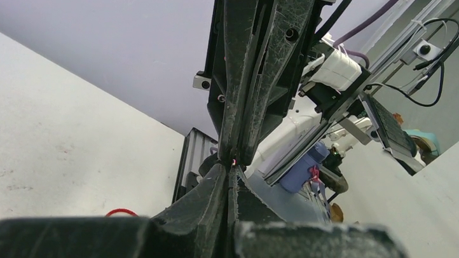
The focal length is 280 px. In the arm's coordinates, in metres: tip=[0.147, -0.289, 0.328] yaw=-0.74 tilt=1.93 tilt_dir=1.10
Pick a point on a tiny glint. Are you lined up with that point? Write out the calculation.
Tiny glint: pixel (233, 162)
Going straight down, the gripper lands at: (228, 169)
Error right in the picture ≈ -0.001 m
Error up in the picture ≈ -0.002 m
Picture right, in the arm's axes = (cos(yaw), sin(yaw)) = (cos(-0.74), sin(-0.74)) = (0.738, -0.674)
Picture up, in the arm's axes = (-sin(yaw), cos(yaw)) = (0.674, 0.738)
Move = error right × picture right + error up × picture up = -0.001 × (0.738, -0.674) + (-0.002) × (0.674, 0.738) = (-0.002, -0.001) m
New position = tip + move = (0.147, -0.289) + (-0.002, -0.001) = (0.145, -0.290) m
Length of the move = √((-0.002)² + (-0.001)²) = 0.002 m
Lined up (within 0.02 m)? 0.002 < 0.02, so yes
